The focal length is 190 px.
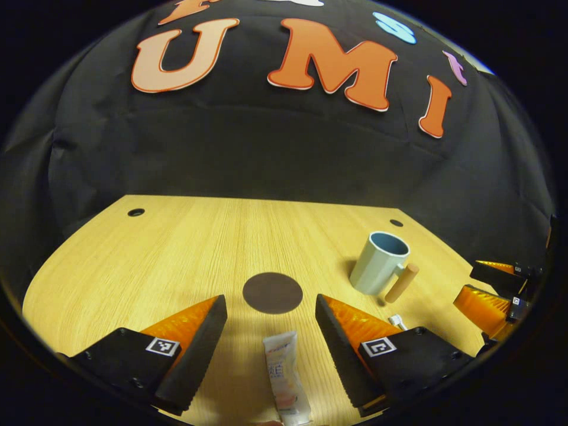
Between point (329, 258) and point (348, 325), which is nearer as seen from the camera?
point (348, 325)

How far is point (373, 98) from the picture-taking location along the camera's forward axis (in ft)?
1.515

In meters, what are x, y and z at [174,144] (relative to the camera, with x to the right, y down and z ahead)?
(-0.331, -0.245, 0.477)

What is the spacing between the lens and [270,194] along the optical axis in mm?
626

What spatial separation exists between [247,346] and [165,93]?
66.2 cm

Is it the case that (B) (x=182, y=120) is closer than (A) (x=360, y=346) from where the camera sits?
No

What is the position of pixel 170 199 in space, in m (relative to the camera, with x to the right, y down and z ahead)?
(-0.335, -0.049, 0.487)

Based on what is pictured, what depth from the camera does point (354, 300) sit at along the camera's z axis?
8.98 inches

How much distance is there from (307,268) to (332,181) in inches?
17.28

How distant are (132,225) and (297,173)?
50.0cm

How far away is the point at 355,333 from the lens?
0.081m

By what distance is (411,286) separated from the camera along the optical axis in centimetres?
25.6

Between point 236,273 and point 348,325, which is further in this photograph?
point 236,273

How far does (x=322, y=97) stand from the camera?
464 mm

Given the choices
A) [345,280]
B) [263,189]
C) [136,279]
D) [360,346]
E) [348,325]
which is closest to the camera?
[360,346]

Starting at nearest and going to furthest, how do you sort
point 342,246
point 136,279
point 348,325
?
1. point 348,325
2. point 136,279
3. point 342,246

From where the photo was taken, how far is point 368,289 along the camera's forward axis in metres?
0.237

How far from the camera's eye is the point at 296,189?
24.83 inches

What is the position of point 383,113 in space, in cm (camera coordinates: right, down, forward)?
(35.0, -39.1, 50.9)

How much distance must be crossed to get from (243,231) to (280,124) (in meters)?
0.375

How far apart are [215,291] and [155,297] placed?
82 mm

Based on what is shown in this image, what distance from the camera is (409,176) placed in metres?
0.669

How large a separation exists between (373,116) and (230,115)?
462mm
